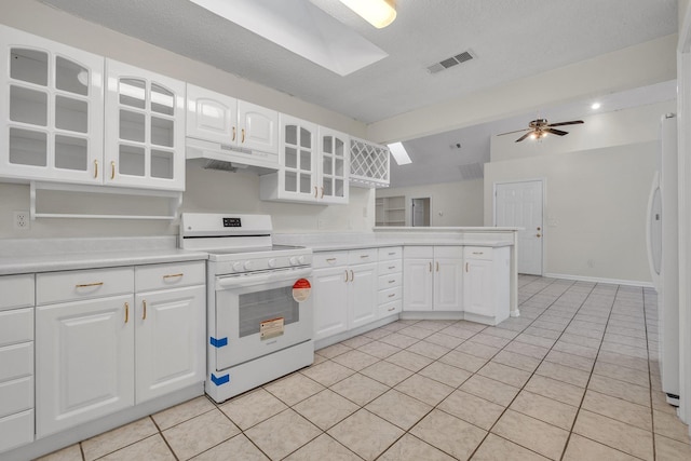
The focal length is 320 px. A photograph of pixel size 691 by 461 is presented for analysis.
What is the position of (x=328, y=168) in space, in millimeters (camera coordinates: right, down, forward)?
(-179, -658, 3375)

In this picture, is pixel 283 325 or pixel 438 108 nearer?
pixel 283 325

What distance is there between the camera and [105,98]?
192cm

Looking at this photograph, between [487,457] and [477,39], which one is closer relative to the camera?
[487,457]

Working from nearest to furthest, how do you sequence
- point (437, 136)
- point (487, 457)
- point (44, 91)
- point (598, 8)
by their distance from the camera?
point (487, 457) < point (44, 91) < point (598, 8) < point (437, 136)

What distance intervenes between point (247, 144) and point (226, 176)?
17.0 inches

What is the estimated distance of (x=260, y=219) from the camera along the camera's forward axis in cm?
285

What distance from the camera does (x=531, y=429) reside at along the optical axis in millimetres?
1666

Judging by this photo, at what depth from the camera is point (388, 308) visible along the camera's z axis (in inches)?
131

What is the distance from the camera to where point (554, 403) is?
1.91 meters

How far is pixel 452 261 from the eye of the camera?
11.4ft

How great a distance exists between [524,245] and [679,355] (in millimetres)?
5225

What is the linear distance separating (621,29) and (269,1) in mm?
2642

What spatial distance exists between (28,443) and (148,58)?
2511 millimetres

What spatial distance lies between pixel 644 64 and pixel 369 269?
2829 millimetres

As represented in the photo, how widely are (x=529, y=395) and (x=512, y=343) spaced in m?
0.94

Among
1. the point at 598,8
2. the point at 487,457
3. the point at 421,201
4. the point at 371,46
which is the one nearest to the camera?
the point at 487,457

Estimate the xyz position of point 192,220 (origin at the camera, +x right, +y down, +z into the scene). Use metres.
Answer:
(-1.16, -0.07, 2.40)

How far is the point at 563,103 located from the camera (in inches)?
118

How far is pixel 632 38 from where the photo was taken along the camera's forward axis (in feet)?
8.09

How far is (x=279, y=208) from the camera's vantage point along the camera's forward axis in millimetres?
3262

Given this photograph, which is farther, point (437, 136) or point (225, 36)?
point (437, 136)

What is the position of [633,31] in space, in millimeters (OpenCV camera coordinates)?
(2174, -1501, 2387)
